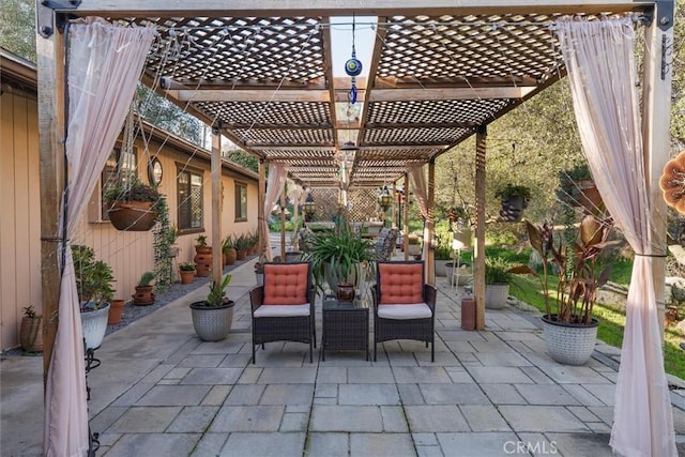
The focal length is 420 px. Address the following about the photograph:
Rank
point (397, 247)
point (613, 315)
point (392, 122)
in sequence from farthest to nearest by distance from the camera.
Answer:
1. point (397, 247)
2. point (613, 315)
3. point (392, 122)

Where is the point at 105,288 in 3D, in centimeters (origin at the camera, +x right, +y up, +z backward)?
(-231, -58, -407)

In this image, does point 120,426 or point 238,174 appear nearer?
point 120,426

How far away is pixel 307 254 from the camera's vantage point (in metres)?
4.54

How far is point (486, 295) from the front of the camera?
5.69 metres

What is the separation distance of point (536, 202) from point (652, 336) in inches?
259

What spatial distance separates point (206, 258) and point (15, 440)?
616 centimetres

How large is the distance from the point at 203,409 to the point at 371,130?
3829 mm

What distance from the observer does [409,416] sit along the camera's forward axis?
2662 mm

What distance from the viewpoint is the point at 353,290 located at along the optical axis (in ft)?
13.0

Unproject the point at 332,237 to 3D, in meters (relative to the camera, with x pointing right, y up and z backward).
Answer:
(-0.11, -0.09, -4.49)

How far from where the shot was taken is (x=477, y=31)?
2.78 metres

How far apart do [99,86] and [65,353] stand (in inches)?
56.1

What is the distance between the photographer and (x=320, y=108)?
4.52 metres

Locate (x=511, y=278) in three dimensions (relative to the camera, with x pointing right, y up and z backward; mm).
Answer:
(2347, -700, -5824)

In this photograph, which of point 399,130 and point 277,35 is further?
point 399,130

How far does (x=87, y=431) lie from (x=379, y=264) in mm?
2696

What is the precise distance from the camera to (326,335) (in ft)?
12.3

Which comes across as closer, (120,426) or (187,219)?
(120,426)

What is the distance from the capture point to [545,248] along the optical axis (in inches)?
155

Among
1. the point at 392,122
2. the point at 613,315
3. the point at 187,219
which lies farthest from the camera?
the point at 187,219

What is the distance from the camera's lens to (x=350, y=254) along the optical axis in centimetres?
436

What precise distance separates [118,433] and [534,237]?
3590 mm
